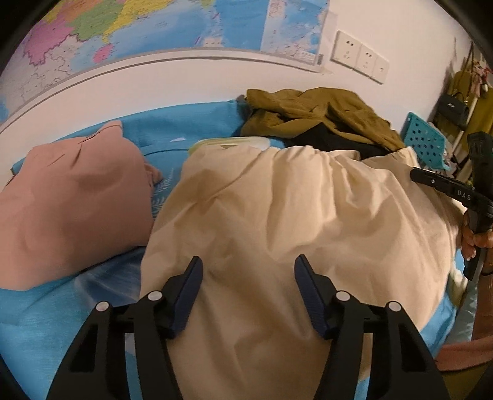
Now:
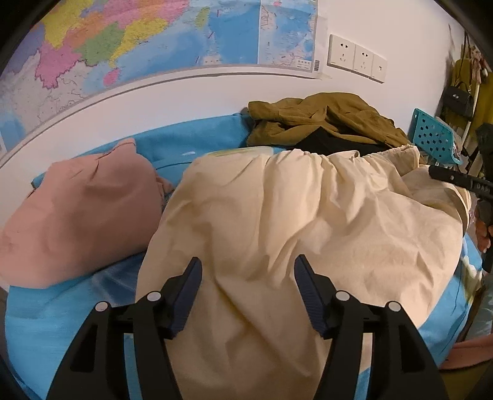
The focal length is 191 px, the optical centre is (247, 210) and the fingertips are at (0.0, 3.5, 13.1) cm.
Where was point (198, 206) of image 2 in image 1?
[200, 202]
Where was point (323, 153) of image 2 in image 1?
[325, 150]
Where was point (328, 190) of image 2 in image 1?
[342, 190]
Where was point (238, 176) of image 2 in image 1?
[245, 170]
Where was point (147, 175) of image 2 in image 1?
[135, 163]
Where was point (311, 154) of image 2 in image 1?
[321, 153]
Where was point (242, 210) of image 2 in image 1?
[249, 207]
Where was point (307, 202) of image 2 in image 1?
[322, 201]
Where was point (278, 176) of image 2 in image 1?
[290, 175]
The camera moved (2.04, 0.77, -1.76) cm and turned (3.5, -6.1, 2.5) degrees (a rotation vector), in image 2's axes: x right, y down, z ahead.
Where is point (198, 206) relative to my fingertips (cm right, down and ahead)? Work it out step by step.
In image 1: (200, 202)
Lens distortion: small
Corrected for the turn = (200, 202) rotated by (-3.5, 6.1, -2.5) degrees = (221, 215)
Shift in x = 221 − 198 = 23 px
Pixels from centre = 221 − 247 = -26 px
Depth = (focal length × move right − pixels from centre × move ahead) / shift = (191 × 2.04 − (-26) × (-1.76)) / 23 = (389.64 − 45.76) / 23 = 343.88 / 23 = 15.0 cm
Right of the camera = (x − centre x) × depth / focal length = (198 − 247) × 15.0 / 191 = -3.8 cm
Down from the camera = (y − centre y) × depth / focal length = (206 − 210) × 15.0 / 191 = -0.3 cm
Offset = (right, down, depth) − fingertips = (-3.8, -0.3, 15.0) − (0.0, 3.5, 13.1) = (-3.8, -3.8, 1.9) cm
Would the fingertips close on that exact spot? no
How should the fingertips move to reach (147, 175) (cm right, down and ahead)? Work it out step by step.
In image 1: (135, 163)
Lens distortion: too large to triangulate
Estimated depth ≈ 22.7 cm
Right of the camera ≈ -13.3 cm
Down from the camera ≈ -4.6 cm
Offset = (right, down, depth) − fingertips = (-13.3, -4.6, 22.7) − (0.0, 3.5, 13.1) = (-13.3, -8.1, 9.6) cm
Would the fingertips close on that exact spot? no
